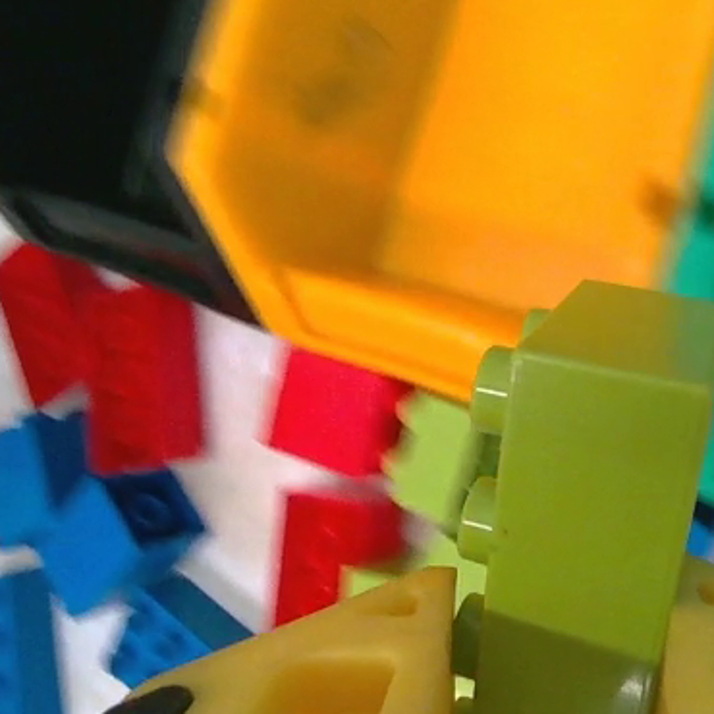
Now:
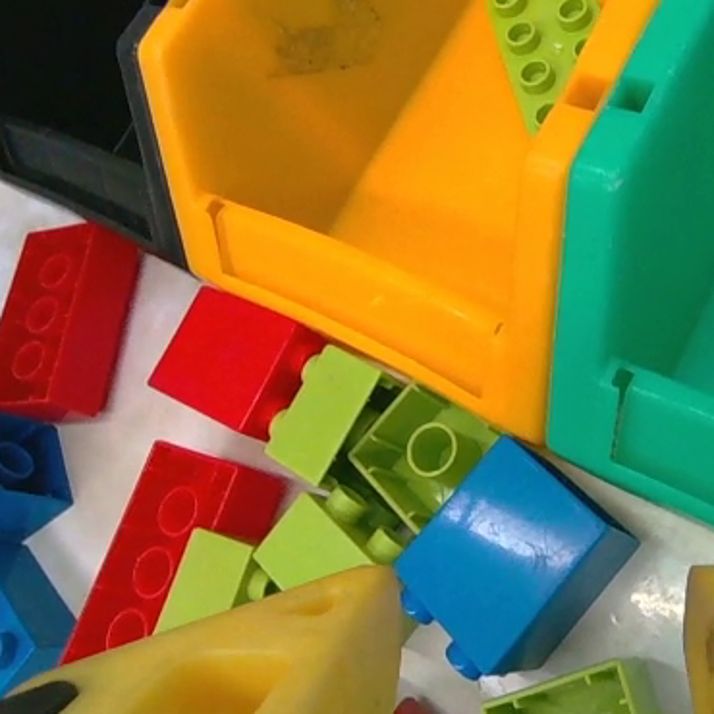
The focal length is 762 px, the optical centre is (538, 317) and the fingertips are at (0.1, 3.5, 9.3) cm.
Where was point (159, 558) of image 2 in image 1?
[318, 590]
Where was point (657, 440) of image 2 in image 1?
out of view
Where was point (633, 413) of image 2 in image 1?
out of view
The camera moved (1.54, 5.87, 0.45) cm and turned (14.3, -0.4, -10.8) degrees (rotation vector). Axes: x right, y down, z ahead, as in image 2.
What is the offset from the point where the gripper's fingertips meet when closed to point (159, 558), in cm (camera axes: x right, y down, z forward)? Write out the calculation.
Same point in image 1: (318, 590)
Lens distortion: small
Without the rotation = (318, 590) rotated by (-14.3, 0.4, 10.8) degrees = (224, 774)
Disparity in y = 774 - 558 = 216 px
Pixels from centre = 774 - 317 = 457 px
Depth = (focal length · move down - pixels from centre · move ahead) / disparity = (762 · 5.87 - 457 · 0.45) / 216 = (4472.94 - 205.65) / 216 = 4267.29 / 216 = 19.8 cm
Right of the camera = (x - centre x) · depth / focal length = (159 - 538) · 19.8 / 762 = -9.8 cm
Down from the camera = (y - centre y) · depth / focal length = (558 - 317) · 19.8 / 762 = 6.3 cm
Offset = (right, down, depth) - fingertips = (-9.8, 6.3, 19.8) - (0.1, 3.5, 9.3) = (-9.9, 2.8, 10.5) cm
Would closing now pinch that exact spot? no
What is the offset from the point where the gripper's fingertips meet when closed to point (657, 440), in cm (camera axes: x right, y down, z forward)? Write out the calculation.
Same point in image 1: out of view, so can't triangulate
Depth ≈ 14.7 cm
Right of the camera = (x - centre x) · depth / focal length = (657 - 538) · 14.7 / 762 = 2.3 cm
Down from the camera = (y - centre y) · depth / focal length = (440 - 317) · 14.7 / 762 = 2.4 cm
Offset = (right, down, depth) - fingertips = (2.3, 2.4, 14.7) - (0.1, 3.5, 9.3) = (2.2, -1.1, 5.4) cm
Would closing now pinch that exact spot? no
